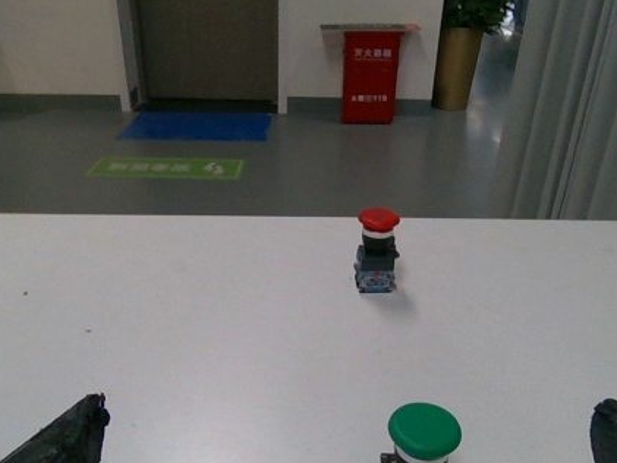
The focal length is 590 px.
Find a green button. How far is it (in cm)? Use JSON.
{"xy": [425, 431], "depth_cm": 29.3}
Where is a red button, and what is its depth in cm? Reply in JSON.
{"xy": [377, 219], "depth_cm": 53.1}
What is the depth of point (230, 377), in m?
0.453
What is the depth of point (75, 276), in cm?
58.8
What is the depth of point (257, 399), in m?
0.431
